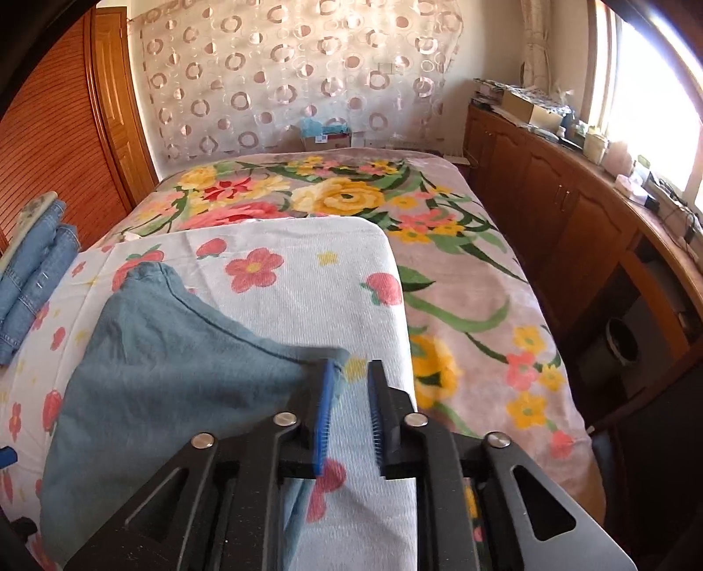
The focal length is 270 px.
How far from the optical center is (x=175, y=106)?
1.325 meters

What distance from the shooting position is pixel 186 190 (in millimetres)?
978

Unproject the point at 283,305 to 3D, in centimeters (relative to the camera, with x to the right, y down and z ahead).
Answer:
(-4.2, 0.2, 17.8)

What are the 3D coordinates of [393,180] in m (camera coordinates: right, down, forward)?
(0.177, -0.466, 0.967)

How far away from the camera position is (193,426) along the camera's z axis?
130 millimetres

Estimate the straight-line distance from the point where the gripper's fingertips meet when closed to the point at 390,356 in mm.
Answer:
30

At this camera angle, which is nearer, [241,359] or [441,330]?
[241,359]

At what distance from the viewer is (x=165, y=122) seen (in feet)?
4.603

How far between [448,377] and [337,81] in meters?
1.840

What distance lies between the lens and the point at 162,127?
1.425m

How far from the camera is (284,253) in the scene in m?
0.215

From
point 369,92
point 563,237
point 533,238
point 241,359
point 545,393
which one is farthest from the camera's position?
point 369,92

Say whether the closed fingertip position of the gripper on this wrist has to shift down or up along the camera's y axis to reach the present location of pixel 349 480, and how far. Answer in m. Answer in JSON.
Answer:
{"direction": "down", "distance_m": 0.044}

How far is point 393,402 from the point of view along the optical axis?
88mm

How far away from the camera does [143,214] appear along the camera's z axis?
2.826 ft

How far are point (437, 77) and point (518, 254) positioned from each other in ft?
4.120

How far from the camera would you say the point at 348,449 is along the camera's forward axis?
0.116 metres

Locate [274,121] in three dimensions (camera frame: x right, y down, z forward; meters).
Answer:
(-0.491, -1.242, 1.544)

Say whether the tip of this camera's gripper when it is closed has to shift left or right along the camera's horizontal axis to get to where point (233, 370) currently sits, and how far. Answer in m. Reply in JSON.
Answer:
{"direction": "left", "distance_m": 0.066}

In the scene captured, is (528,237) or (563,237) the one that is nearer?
(563,237)

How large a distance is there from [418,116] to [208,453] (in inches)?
79.22

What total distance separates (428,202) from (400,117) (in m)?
1.151

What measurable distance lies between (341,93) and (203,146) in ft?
3.507

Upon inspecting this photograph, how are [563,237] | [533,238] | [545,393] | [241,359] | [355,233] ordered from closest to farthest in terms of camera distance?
[241,359]
[355,233]
[545,393]
[563,237]
[533,238]

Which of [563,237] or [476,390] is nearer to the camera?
[476,390]

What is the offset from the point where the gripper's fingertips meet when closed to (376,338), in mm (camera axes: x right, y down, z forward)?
(16, -17, 27)

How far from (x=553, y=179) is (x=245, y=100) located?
1871 millimetres
